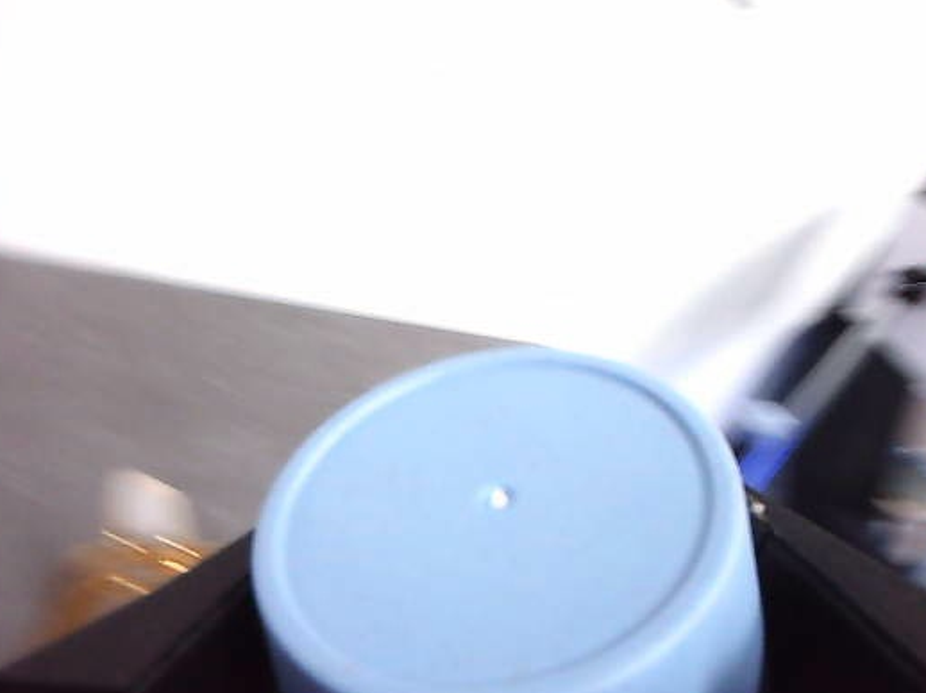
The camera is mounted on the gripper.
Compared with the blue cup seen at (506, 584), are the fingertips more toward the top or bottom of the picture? The fingertips are closer to the top edge than the blue cup seen at (506, 584).
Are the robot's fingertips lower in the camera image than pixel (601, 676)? No.
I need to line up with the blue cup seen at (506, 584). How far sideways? Around 0.2 cm to the left.
